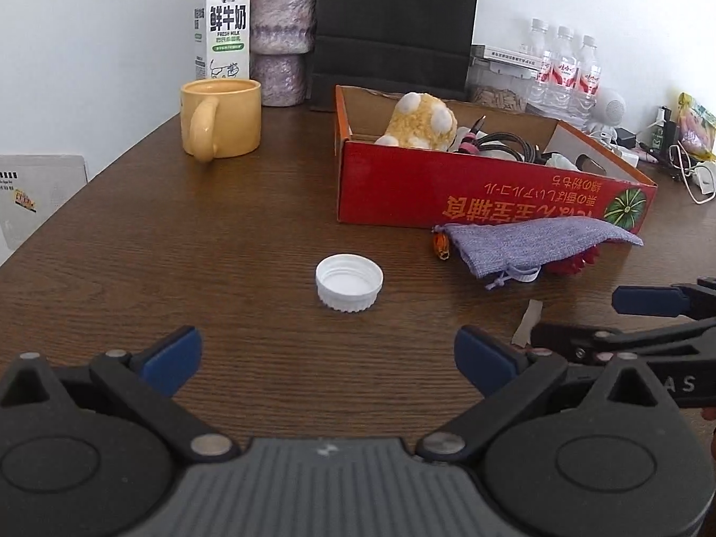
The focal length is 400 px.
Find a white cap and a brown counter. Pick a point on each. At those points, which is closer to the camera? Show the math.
White cap: pixel (349, 282), depth ≈ 23.9 cm
Brown counter: pixel (235, 206), depth ≈ 34.6 cm
Compare the depths: 23.9 < 34.6
Closer to the camera: white cap
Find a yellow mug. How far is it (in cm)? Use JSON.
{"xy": [219, 117], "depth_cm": 40.9}
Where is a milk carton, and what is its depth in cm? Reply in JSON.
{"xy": [222, 24], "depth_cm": 52.8}
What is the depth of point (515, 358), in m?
0.10
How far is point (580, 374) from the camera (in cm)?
8.0
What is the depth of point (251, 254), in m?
0.28
